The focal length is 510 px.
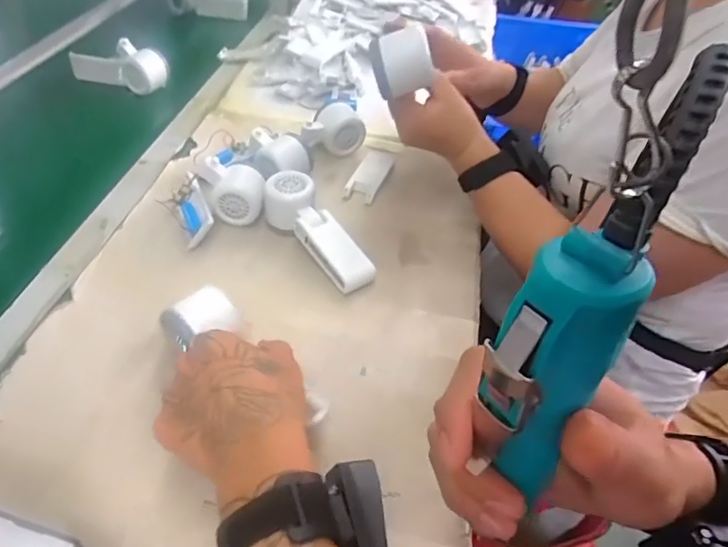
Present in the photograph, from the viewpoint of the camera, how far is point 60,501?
33.9 cm

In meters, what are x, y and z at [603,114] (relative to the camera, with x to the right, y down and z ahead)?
(0.234, -0.157, 0.561)

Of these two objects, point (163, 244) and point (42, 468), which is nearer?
point (42, 468)

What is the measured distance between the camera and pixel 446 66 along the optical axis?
2.127 feet

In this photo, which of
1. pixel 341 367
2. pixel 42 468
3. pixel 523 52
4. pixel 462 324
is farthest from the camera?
pixel 523 52

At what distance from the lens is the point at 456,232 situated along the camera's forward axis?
24.34 inches

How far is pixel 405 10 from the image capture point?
1.019m

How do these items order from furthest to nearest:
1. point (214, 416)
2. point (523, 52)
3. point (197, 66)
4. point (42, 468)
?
point (523, 52) → point (197, 66) → point (42, 468) → point (214, 416)

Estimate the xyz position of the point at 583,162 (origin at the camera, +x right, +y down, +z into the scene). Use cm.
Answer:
(21.3, -10.8, 55.1)

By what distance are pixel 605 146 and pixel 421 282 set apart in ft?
0.700

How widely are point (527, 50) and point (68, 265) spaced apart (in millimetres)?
1197

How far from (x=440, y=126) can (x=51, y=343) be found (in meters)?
0.444

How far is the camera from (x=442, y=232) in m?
0.612

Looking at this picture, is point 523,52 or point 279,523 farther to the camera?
point 523,52

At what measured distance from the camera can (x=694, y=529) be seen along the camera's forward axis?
28.7 centimetres

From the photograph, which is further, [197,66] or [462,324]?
[197,66]

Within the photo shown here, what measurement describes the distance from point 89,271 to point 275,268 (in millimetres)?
192

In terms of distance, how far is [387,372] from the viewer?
460 millimetres

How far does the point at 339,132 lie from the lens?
2.202 feet

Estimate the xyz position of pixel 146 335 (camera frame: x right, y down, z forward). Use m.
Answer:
(-0.199, 0.056, 0.443)

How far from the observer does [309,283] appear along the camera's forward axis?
536 mm

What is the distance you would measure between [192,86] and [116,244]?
761 millimetres

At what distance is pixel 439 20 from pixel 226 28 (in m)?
0.424
